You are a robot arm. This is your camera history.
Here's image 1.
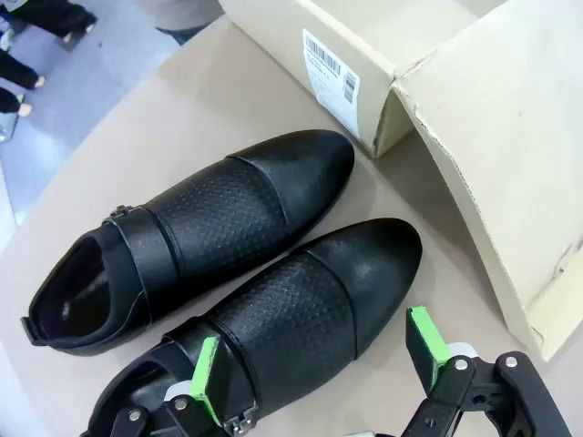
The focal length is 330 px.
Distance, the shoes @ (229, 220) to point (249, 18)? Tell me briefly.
Close to 169 millimetres.
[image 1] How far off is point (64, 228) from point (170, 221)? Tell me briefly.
About 191 millimetres.
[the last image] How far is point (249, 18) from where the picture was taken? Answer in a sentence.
Point (249, 18) sits about 226 millimetres away.
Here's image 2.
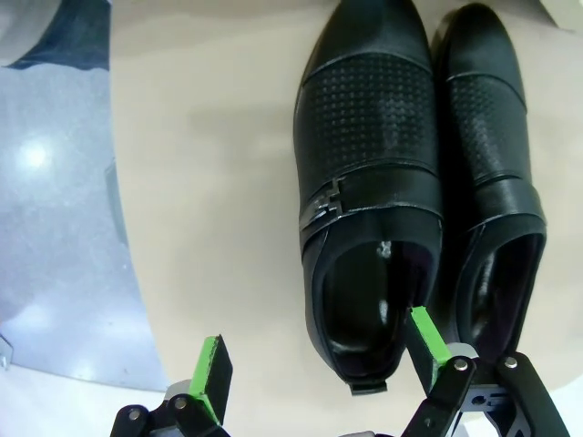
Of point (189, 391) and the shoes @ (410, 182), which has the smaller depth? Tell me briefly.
Looks like point (189, 391).
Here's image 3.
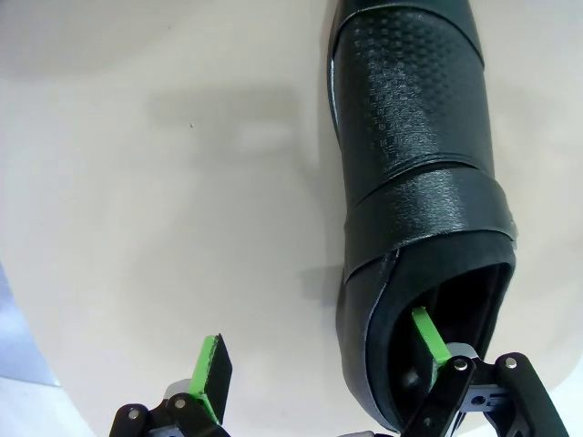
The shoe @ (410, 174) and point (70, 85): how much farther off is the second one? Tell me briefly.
Roughly 28 millimetres farther from the camera.
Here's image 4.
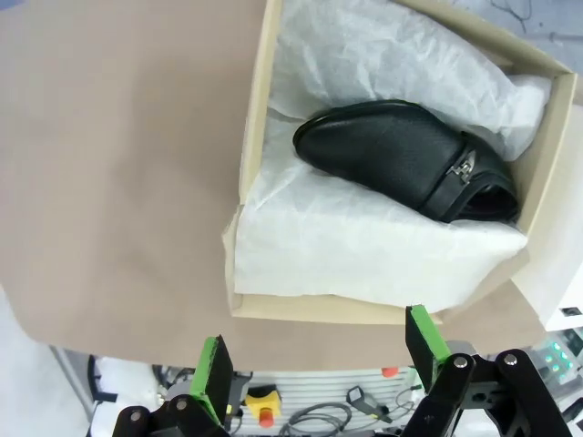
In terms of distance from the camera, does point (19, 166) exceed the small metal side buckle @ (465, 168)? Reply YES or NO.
YES
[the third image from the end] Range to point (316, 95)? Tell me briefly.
Close to 192 millimetres.
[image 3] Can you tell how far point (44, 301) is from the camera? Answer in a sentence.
I'd say 185 millimetres.
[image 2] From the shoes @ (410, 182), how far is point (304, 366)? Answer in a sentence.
That's roughly 211 millimetres.
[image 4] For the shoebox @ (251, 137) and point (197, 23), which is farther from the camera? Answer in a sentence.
My answer is point (197, 23).
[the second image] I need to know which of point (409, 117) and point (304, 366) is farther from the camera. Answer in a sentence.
My answer is point (304, 366).
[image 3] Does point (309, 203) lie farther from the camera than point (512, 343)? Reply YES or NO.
NO
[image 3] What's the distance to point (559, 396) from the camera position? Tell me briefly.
344 millimetres, roughly.
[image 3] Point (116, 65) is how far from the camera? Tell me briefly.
Estimated at 140 millimetres.
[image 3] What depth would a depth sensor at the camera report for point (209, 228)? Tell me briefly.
Roughly 181 millimetres.
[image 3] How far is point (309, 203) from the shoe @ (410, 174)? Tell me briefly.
Estimated: 80 millimetres.
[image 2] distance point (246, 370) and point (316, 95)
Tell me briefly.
Around 248 millimetres.
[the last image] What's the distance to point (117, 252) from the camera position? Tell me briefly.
Estimated at 421 millimetres.
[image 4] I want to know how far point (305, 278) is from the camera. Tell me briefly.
Around 380 millimetres.
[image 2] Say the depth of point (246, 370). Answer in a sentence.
It's about 296 millimetres away.
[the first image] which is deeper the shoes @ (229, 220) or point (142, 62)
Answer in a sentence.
My answer is point (142, 62).
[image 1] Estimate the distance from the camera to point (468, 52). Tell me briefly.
Roughly 136 millimetres.
